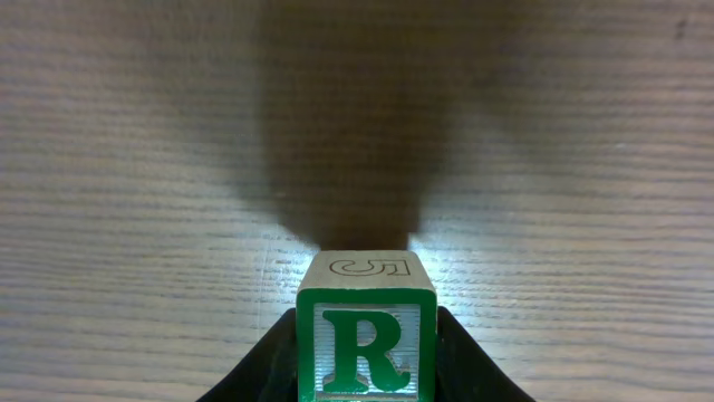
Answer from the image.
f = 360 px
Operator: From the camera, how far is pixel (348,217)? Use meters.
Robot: Approximately 0.113 meters
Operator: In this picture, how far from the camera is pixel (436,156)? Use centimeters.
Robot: Approximately 10.6 centimeters
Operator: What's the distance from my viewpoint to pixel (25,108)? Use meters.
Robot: Approximately 0.101 meters
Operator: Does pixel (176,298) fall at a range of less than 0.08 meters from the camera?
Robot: No
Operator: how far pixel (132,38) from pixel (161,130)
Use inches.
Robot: Approximately 1.0 inches
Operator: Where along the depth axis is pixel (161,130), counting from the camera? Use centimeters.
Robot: Approximately 10.3 centimeters
